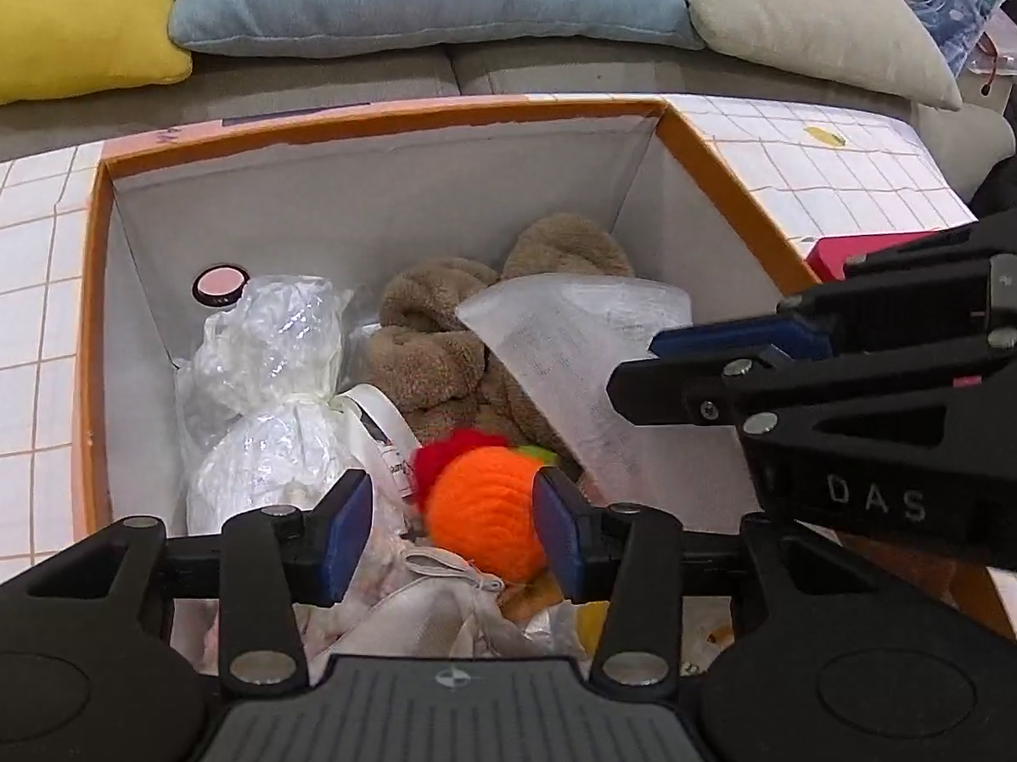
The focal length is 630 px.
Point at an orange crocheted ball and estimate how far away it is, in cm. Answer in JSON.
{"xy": [480, 507], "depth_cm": 17.8}
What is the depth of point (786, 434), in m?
0.10
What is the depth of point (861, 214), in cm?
41.7
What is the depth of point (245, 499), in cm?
18.3
